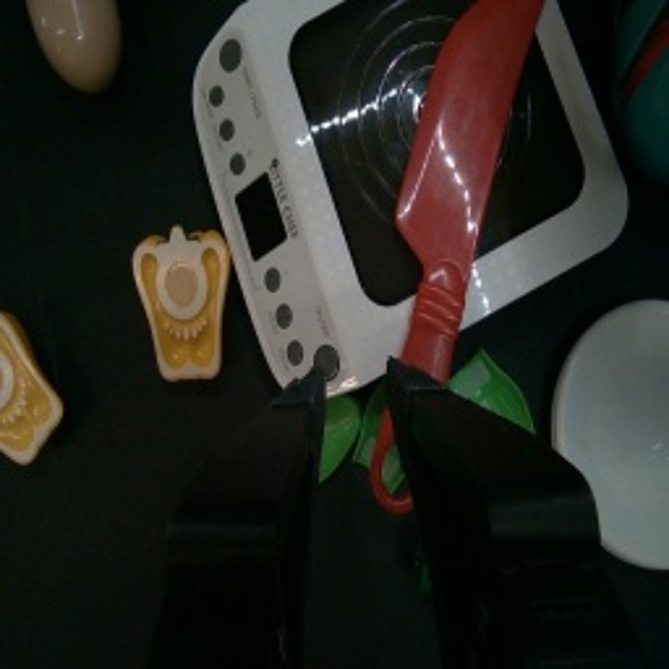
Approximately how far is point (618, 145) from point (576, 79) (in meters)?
0.05

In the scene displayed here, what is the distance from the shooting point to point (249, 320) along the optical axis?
0.22m

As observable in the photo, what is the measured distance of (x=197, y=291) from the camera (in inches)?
8.04

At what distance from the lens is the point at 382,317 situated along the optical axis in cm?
18.9

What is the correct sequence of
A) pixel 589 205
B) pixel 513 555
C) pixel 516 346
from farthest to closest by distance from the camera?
pixel 516 346 → pixel 589 205 → pixel 513 555

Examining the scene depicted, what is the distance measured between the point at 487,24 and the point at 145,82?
18.6cm

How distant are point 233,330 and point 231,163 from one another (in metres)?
0.06

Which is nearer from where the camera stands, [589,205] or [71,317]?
[589,205]

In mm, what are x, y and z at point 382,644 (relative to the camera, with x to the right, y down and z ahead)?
(23, 117, 204)

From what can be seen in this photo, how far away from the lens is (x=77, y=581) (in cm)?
21.3

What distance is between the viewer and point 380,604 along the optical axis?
8.10 inches

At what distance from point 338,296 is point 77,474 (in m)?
0.16

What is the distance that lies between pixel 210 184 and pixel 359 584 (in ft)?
0.58

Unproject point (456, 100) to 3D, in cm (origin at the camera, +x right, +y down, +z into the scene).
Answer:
(5.5, -8.0, 18.8)

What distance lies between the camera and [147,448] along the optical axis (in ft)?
0.71

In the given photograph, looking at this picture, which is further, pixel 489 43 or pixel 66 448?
pixel 66 448

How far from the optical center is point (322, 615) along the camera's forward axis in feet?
0.68

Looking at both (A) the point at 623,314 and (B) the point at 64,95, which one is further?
(B) the point at 64,95

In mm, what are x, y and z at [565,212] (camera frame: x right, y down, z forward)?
(105, -41, 186)

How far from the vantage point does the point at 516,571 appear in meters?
0.07

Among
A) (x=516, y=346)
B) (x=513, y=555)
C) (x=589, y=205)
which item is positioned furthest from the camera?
(x=516, y=346)

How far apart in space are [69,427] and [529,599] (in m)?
0.23

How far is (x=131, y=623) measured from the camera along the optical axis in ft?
0.69
